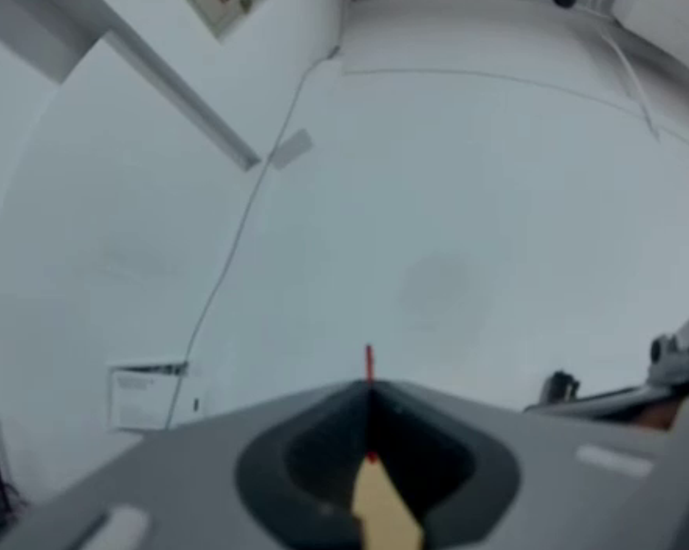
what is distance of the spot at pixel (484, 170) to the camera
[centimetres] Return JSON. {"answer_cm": 68.2}
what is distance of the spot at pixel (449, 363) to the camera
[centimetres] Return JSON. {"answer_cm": 61.5}
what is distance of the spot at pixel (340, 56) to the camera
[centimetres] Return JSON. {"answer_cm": 99.4}
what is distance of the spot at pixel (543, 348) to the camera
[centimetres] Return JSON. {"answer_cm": 53.7}
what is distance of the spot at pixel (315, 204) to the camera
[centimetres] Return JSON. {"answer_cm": 84.6}
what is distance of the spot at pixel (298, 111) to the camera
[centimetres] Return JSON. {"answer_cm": 85.0}
